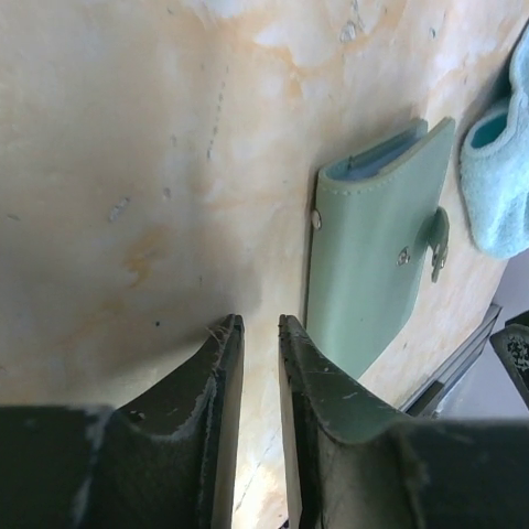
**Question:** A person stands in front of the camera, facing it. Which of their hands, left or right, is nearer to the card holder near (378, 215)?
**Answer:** left

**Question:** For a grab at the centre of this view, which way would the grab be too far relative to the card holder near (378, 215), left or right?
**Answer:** left

